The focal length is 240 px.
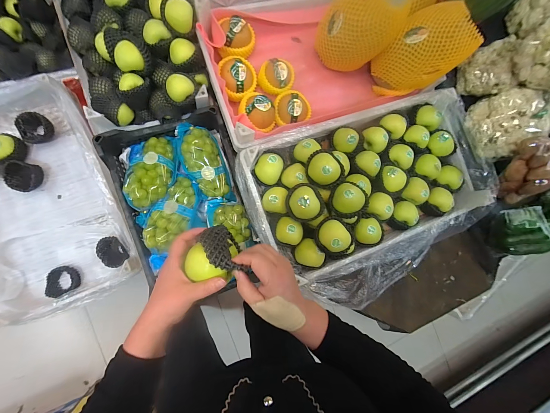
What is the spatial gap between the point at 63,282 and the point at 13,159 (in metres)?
0.414

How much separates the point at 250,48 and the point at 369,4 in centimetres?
31.7

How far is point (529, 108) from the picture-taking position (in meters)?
0.612

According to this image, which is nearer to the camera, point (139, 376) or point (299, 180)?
point (139, 376)

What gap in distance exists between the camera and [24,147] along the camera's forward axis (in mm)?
760

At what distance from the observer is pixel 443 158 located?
755 mm

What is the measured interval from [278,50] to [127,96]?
45.9 centimetres

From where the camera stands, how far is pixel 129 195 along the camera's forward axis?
0.647 m

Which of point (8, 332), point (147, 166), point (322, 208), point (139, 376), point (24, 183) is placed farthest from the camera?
point (8, 332)

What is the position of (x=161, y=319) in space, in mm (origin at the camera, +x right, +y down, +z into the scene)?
(-156, 156, 328)

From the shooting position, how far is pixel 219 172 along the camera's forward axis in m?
0.710

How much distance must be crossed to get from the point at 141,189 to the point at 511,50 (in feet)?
3.517

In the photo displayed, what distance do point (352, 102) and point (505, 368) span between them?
1.818 meters

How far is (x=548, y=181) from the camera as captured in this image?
59.4 centimetres

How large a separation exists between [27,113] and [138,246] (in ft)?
1.921

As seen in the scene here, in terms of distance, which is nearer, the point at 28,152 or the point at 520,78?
the point at 520,78

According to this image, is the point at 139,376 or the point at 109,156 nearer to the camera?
the point at 139,376

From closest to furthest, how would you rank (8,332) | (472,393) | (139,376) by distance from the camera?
(139,376), (8,332), (472,393)

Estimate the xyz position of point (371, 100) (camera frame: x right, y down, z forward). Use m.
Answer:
(0.297, -0.323, 0.727)

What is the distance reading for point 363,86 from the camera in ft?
2.453

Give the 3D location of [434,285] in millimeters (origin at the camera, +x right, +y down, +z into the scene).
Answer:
(531, 263, 789)

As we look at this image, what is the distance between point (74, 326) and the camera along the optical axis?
50.97 inches

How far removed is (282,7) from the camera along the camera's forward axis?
70.2cm
